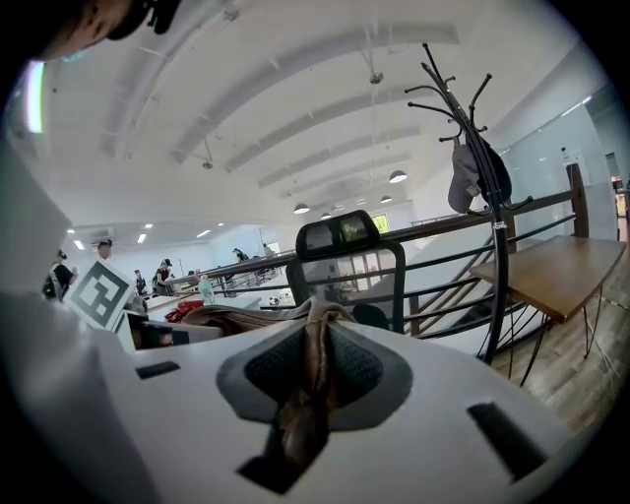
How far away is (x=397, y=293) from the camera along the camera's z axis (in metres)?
0.52

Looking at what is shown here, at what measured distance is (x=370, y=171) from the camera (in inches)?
177.68

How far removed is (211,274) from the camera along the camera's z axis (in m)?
1.41

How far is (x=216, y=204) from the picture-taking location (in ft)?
13.74

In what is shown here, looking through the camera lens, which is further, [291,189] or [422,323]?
[291,189]

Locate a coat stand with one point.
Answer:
(500, 258)

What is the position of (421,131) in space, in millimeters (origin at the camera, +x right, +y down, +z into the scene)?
(2698, -2976, 2687)

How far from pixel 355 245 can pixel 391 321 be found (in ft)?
1.10

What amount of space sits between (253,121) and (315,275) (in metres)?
3.39

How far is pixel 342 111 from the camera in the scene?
98.33 inches

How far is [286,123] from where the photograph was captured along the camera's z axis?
265.2 centimetres

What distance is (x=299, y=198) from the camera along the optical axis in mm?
5722

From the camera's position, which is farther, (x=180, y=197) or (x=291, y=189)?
(x=291, y=189)

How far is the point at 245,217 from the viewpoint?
5015mm

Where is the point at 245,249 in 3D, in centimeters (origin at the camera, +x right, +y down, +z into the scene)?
(-302.1, 4.7, 605.3)

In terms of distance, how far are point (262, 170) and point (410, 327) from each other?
5.32m

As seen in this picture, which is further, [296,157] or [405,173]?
[296,157]

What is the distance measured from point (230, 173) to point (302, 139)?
2306mm
